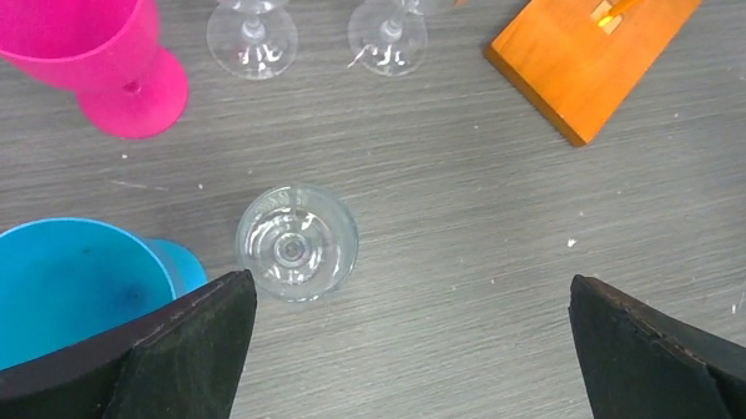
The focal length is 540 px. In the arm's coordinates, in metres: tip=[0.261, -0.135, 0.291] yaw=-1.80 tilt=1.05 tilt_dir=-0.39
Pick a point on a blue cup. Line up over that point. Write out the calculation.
Blue cup: pixel (65, 278)
Going straight down, the gripper lands at: (316, 295)
Offset right in the image ≈ -0.139 m
Offset up in the image ≈ 0.007 m
Image right, in the arm's axes = (cos(yaw), sin(yaw)) = (cos(-1.80), sin(-1.80)) = (-0.227, -0.974)
Image up, in the arm's axes = (-sin(yaw), cos(yaw)) = (0.974, -0.227)
Move = offset right * image right + offset up * image up = -0.139 * (-0.227, -0.974) + 0.007 * (0.974, -0.227) = (0.038, 0.134) m
New position = tip + move = (0.261, -0.135) + (0.038, 0.134) = (0.299, -0.001) m
Length of the move = sqrt(0.038^2 + 0.134^2) = 0.139 m
Already lined up (within 0.02 m)? 0.139 >= 0.02, so no
